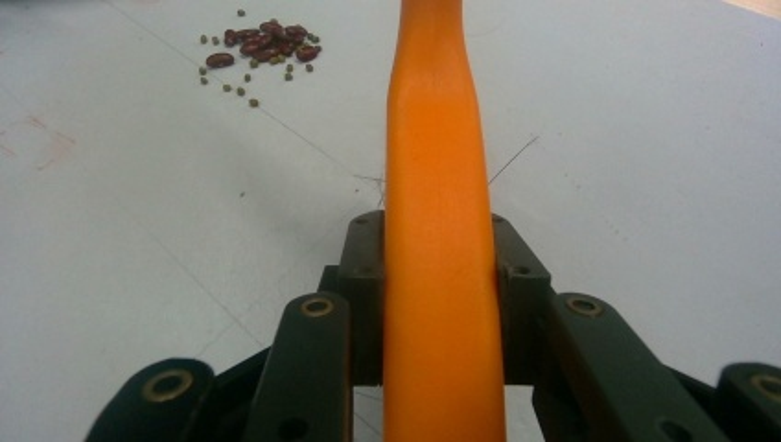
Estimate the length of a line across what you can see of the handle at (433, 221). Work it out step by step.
Real size ≈ 2.3 cm
Opposite edges: (384, 223), (491, 219)
Apparent size = √((491 - 384)² + (223 - 219)²) = 107 px
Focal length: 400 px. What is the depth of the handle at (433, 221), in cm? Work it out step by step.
Depth = focal length × real size / apparent size = 400 × 2.3 / 107 = 8.6 cm
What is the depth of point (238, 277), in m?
0.19
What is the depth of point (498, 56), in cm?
26.7
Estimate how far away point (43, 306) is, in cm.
17.7
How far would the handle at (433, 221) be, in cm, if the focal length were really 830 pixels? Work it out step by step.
Depth = focal length × real size / apparent size = 830 × 2.3 / 107 = 17.8 cm
